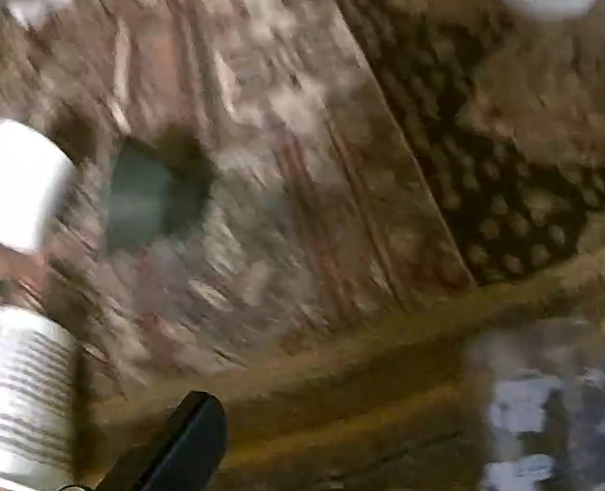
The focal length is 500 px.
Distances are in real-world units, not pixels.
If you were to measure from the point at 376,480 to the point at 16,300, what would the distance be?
0.869 feet

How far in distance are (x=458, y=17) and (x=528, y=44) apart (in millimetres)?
58

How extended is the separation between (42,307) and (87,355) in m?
0.056

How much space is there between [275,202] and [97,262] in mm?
124

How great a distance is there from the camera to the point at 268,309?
0.265 m

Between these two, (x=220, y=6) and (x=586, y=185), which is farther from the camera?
(x=220, y=6)

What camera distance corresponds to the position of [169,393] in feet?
0.839

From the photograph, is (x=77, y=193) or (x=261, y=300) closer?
(x=261, y=300)

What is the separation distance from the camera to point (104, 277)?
29.7cm

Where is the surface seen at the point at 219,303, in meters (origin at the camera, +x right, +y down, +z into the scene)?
(-0.047, 0.031, 0.272)

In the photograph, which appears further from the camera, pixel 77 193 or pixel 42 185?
pixel 77 193

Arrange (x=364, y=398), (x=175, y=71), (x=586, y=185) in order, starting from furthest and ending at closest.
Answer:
(x=175, y=71) → (x=586, y=185) → (x=364, y=398)

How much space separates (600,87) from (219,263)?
278mm

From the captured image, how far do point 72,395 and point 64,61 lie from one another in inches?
12.54

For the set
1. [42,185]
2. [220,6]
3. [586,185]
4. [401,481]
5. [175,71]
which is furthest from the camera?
[220,6]

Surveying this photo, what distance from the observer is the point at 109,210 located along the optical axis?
0.806ft

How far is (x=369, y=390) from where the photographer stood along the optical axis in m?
0.235

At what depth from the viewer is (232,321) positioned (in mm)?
266

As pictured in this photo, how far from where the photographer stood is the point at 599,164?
0.854 feet

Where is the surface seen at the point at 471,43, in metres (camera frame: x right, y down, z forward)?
(0.116, -0.148, 0.322)

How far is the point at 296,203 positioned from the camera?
0.290m

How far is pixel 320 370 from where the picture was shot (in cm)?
24.4

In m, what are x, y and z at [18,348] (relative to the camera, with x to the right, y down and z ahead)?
(-0.157, 0.052, 0.231)
